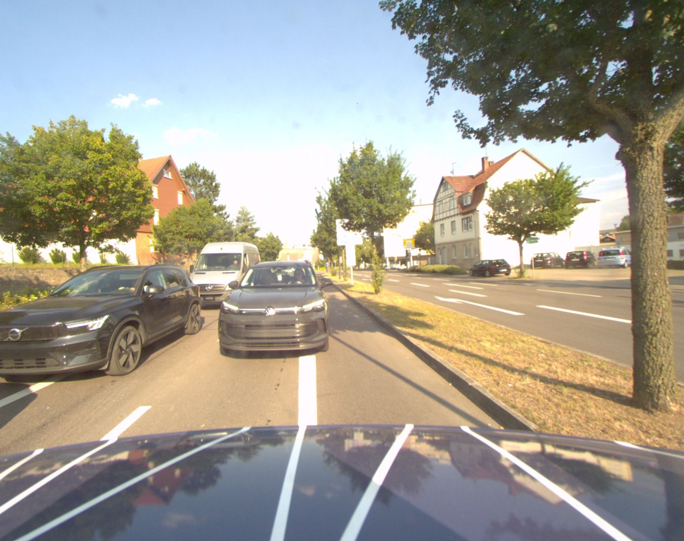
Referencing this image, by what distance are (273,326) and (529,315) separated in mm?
8258

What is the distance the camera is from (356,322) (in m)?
9.00

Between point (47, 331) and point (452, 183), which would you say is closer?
point (47, 331)

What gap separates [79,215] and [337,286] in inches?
569

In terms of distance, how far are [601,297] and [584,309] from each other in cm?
381

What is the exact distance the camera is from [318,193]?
24753 millimetres

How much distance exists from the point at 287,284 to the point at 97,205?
1291cm

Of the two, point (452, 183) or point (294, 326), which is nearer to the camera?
point (294, 326)

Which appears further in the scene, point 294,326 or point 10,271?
point 10,271

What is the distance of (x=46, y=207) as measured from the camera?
11855 mm

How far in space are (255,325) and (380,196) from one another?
816 centimetres

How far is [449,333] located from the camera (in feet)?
22.3

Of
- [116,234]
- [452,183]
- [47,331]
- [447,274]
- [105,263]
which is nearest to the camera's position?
[47,331]

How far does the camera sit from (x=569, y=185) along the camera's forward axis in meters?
21.1

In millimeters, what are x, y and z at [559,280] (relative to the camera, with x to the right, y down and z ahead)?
(13539, 612, 21887)

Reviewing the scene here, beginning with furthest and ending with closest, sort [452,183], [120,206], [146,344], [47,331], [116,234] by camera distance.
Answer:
[452,183], [116,234], [120,206], [146,344], [47,331]

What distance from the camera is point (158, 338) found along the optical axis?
521 cm

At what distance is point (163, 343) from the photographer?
5.44m

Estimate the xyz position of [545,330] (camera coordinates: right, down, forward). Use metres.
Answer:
(4.51, 1.35, 7.77)

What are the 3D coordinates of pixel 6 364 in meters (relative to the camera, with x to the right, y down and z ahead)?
(-3.92, 1.09, 3.23)

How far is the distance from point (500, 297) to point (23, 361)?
14865 millimetres

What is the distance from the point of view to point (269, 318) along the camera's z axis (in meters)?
4.65

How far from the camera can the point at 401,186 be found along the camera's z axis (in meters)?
12.6
